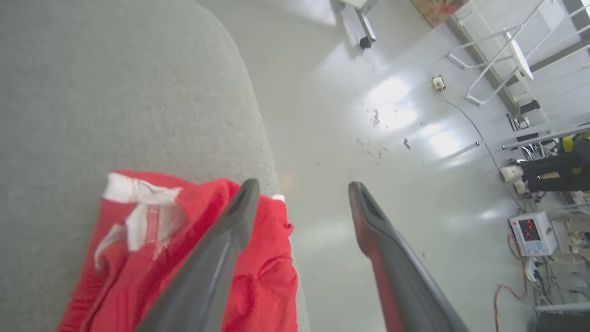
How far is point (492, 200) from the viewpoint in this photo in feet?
5.039

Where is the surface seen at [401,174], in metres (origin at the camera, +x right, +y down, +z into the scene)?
(0.506, 0.045, 1.097)

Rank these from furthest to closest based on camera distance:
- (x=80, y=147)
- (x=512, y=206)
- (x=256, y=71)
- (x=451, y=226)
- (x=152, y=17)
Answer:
(x=512, y=206), (x=451, y=226), (x=256, y=71), (x=152, y=17), (x=80, y=147)

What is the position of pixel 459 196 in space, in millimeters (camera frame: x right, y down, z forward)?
(957, 187, 1323)

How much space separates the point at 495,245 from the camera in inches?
54.33

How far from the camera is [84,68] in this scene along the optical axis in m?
0.170

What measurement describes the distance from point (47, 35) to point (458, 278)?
1486 mm

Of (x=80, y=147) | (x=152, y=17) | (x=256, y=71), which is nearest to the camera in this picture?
(x=80, y=147)

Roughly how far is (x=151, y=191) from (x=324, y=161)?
772 mm

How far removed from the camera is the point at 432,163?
1.263 metres

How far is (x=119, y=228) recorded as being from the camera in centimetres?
11.8

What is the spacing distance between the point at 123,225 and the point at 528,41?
2.960 m

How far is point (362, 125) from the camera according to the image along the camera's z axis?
3.445ft

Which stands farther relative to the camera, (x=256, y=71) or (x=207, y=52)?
(x=256, y=71)

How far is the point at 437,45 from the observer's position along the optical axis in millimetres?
1830

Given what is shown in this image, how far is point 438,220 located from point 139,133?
1319mm

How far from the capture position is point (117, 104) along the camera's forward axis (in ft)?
0.579

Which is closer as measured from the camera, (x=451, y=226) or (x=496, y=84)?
(x=451, y=226)

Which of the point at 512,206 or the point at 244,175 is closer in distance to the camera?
the point at 244,175

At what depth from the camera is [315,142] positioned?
2.894 feet

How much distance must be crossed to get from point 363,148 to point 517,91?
2.463 metres

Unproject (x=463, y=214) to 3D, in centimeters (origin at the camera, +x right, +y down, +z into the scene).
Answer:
(95.0, 28.2, 128.5)

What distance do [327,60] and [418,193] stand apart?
0.777m
